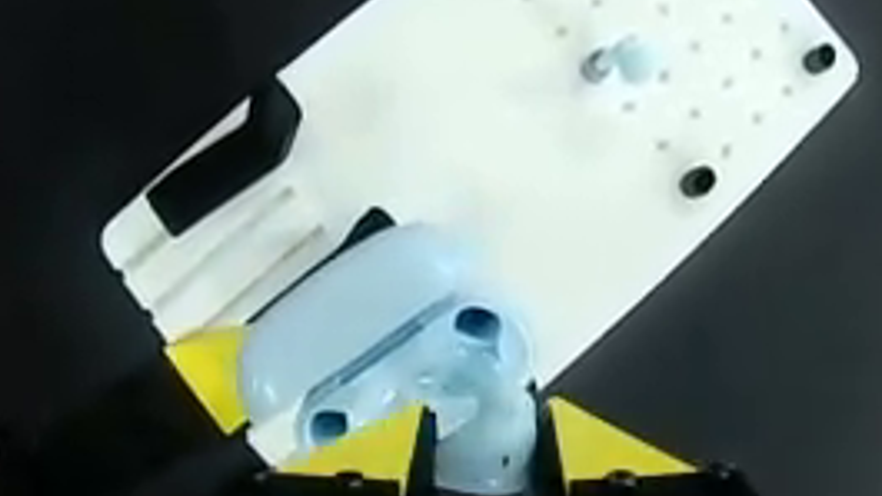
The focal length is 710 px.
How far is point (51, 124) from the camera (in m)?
0.259
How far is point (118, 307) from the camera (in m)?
0.251
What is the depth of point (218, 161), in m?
0.238
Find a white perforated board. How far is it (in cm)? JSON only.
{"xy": [457, 114], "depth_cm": 27.0}
